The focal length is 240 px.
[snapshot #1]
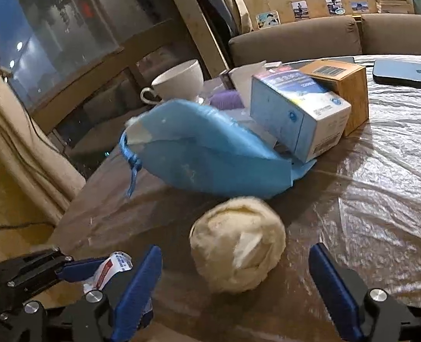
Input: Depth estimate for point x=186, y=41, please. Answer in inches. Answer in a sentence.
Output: The distance from the camera to point x=186, y=41 comes out to 65.7 in.
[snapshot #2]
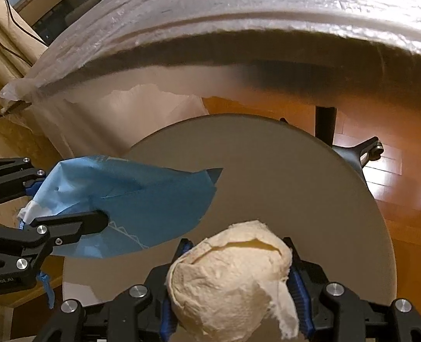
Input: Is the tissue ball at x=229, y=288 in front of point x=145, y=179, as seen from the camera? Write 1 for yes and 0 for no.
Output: 1
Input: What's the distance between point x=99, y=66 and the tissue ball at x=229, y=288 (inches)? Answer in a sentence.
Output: distance from point x=99, y=66 to the tissue ball at x=229, y=288 is roughly 5.5 in
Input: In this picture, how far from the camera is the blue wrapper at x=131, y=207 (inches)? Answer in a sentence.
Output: The estimated depth of the blue wrapper at x=131, y=207 from the camera is 6.0 in.
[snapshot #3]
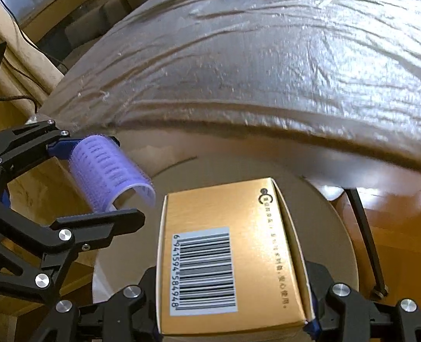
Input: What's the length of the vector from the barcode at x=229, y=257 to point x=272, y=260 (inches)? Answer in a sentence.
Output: The distance separating the barcode at x=229, y=257 and point x=272, y=260 is roughly 0.6 in.
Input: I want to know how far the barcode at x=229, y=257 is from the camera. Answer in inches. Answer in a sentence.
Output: The distance from the camera to the barcode at x=229, y=257 comes out to 3.2 in.
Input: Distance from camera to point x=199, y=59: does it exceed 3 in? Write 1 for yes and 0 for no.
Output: 1
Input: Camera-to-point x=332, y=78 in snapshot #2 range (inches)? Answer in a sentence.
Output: The scene depth at point x=332, y=78 in snapshot #2 is 3.0 in.
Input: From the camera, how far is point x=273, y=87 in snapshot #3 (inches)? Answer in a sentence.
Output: Judging by eye, point x=273, y=87 in snapshot #3 is 5.4 in from the camera.
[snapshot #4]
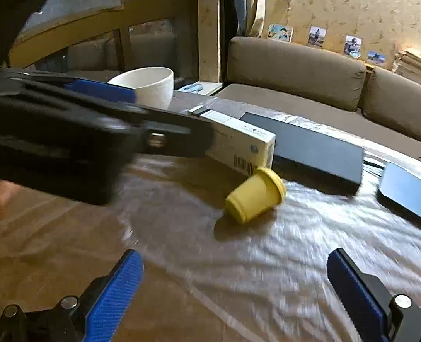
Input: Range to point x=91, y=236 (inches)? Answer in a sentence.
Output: Looking through the camera, point x=91, y=236 is about 7.4 in away.
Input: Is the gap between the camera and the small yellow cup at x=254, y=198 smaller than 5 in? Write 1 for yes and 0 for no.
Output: 0
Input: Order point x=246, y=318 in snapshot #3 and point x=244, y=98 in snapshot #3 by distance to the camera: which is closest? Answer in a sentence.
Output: Looking at point x=246, y=318 in snapshot #3 and point x=244, y=98 in snapshot #3, the camera sits closer to point x=246, y=318 in snapshot #3.
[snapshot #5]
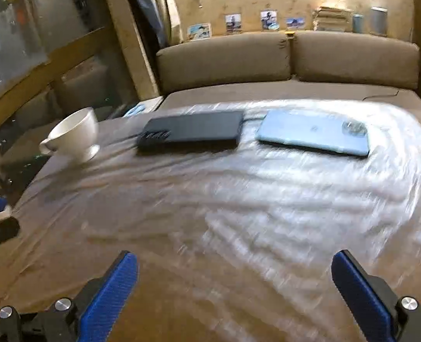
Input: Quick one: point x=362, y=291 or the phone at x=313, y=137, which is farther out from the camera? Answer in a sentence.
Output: Of the pair the phone at x=313, y=137 and point x=362, y=291, the one farther out is the phone at x=313, y=137.
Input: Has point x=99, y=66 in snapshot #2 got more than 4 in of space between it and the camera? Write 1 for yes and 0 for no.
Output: 1
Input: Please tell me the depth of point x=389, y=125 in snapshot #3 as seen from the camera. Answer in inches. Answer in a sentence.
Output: Point x=389, y=125 in snapshot #3 lies at roughly 3.8 in from the camera.
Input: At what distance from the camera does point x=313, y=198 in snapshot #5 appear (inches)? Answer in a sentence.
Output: The depth of point x=313, y=198 in snapshot #5 is 8.5 in.
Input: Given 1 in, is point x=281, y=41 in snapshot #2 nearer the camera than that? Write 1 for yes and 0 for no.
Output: 0
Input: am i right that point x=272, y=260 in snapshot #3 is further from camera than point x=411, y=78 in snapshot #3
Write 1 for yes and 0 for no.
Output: 0
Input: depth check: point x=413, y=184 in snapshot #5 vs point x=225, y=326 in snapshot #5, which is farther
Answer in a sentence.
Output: Out of point x=413, y=184 in snapshot #5 and point x=225, y=326 in snapshot #5, the one further from the camera is point x=413, y=184 in snapshot #5.
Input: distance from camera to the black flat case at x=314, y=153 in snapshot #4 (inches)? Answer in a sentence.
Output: The distance between the lens and the black flat case at x=314, y=153 in snapshot #4 is 9.4 in.
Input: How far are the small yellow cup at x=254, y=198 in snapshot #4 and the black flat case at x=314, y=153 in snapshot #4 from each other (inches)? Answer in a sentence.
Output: Measured point to point, the small yellow cup at x=254, y=198 in snapshot #4 and the black flat case at x=314, y=153 in snapshot #4 are 4.0 in apart.
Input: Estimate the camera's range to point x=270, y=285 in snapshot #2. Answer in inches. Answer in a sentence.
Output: The camera sees point x=270, y=285 in snapshot #2 at a depth of 2.8 in.
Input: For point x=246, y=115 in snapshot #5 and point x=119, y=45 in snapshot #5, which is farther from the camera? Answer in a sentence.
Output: As for point x=246, y=115 in snapshot #5 and point x=119, y=45 in snapshot #5, the farther away is point x=119, y=45 in snapshot #5.
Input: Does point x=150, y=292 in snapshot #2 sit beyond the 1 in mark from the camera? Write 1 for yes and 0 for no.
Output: 1
